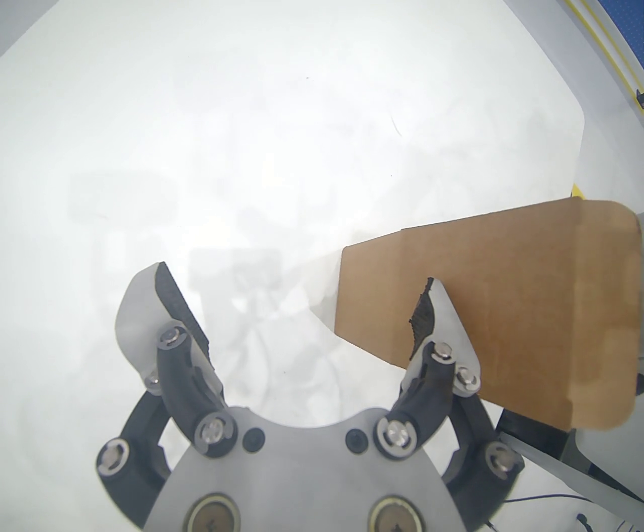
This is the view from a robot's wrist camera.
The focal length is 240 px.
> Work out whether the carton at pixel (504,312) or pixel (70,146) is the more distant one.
Pixel (70,146) is more distant.
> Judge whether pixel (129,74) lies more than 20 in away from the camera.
No
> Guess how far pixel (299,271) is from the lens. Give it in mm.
It's 210 mm away.
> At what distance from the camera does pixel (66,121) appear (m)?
Around 0.16 m.
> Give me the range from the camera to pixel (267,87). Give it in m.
I'd say 0.21 m.
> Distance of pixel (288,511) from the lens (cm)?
Its depth is about 5 cm.
